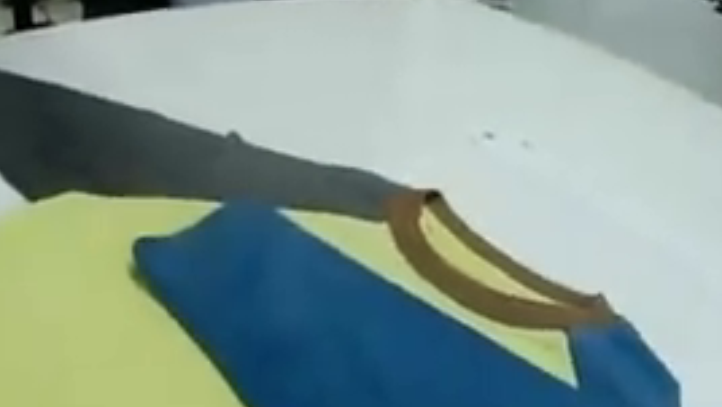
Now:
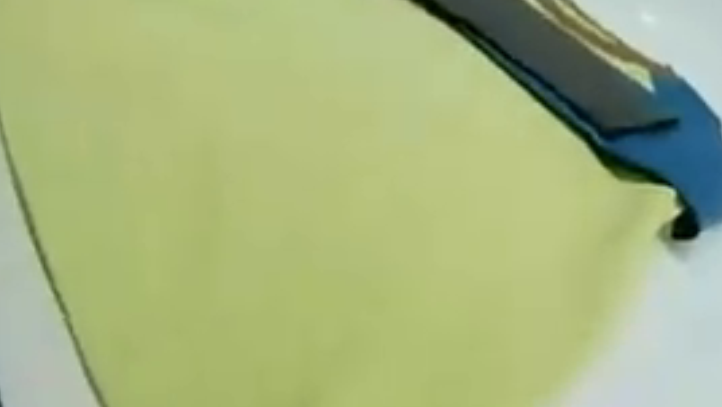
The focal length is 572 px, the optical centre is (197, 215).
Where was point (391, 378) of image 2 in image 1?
out of view
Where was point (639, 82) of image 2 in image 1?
[549, 375]
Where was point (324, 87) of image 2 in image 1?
out of view
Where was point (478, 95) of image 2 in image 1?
out of view
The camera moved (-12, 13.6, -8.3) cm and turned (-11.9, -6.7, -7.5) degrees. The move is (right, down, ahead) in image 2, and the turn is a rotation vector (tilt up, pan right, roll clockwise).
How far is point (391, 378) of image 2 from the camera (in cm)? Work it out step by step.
In image 1: out of view, so can't triangulate
Estimated depth ≈ 14.2 cm
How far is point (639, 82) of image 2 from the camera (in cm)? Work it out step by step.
In image 1: (549, 375)
Lens distortion: too large to triangulate
Estimated depth ≈ 28.5 cm
